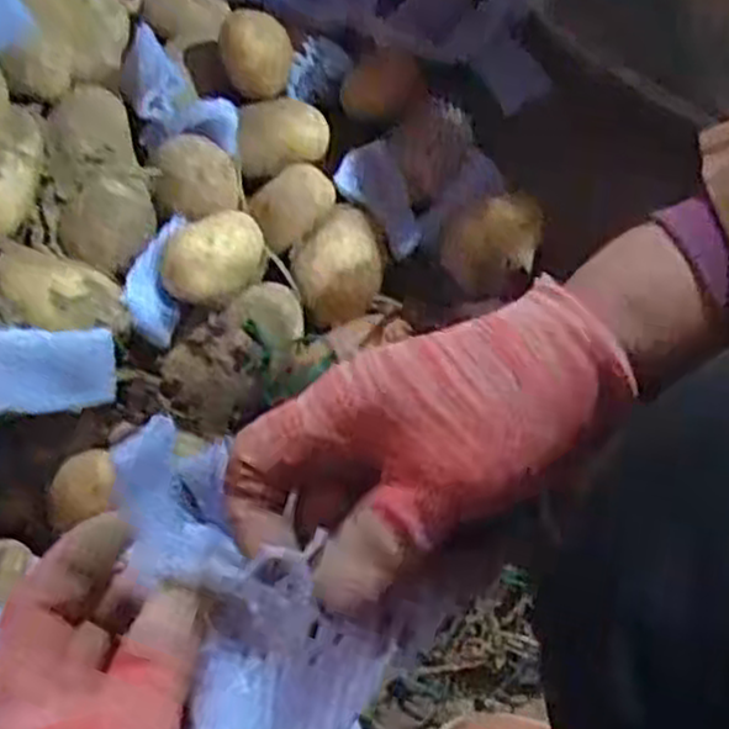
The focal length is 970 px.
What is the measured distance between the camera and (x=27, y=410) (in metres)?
0.608

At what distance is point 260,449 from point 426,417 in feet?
0.187

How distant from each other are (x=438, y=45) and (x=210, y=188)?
27.5 centimetres

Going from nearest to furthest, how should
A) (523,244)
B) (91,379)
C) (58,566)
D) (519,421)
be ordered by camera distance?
(519,421)
(58,566)
(91,379)
(523,244)

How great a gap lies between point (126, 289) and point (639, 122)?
0.390m

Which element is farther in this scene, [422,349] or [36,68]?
[36,68]

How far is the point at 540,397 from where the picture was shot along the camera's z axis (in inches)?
11.59

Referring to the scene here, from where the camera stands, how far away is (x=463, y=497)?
0.294 metres

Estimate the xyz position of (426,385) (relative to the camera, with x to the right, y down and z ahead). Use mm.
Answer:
(19, 6, 298)

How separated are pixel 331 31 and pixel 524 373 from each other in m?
0.581

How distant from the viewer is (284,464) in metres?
0.313

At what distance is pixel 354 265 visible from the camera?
734 mm

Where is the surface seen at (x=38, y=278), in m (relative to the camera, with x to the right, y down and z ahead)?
(-0.216, -0.057, 0.642)

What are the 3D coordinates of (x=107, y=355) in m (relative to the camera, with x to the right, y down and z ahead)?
(-0.169, -0.006, 0.639)

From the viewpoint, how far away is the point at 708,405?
0.842 feet

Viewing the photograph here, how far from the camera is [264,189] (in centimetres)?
73.5

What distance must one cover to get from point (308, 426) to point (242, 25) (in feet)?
1.579

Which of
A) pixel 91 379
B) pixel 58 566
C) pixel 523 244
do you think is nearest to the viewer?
pixel 58 566

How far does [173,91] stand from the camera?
693 millimetres

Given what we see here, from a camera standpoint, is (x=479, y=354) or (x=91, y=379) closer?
(x=479, y=354)

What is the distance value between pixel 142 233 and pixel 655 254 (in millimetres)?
449

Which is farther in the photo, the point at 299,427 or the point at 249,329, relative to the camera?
the point at 249,329

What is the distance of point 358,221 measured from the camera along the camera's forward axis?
2.413ft
